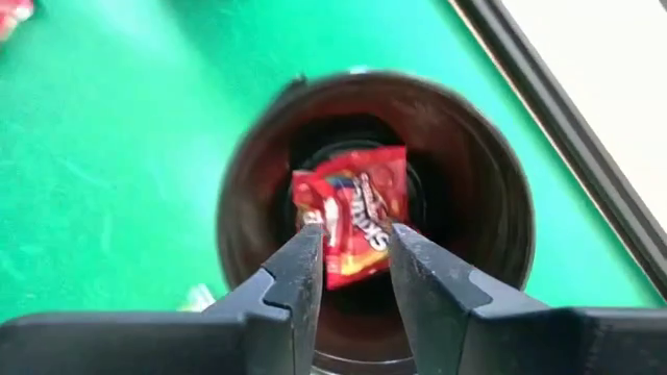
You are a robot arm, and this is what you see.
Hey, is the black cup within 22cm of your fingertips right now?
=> yes
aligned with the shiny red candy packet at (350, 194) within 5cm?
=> yes
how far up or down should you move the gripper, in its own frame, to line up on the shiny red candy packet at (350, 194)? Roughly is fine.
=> Shift 3cm down.
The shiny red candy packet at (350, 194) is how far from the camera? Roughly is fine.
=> Maybe 24cm.
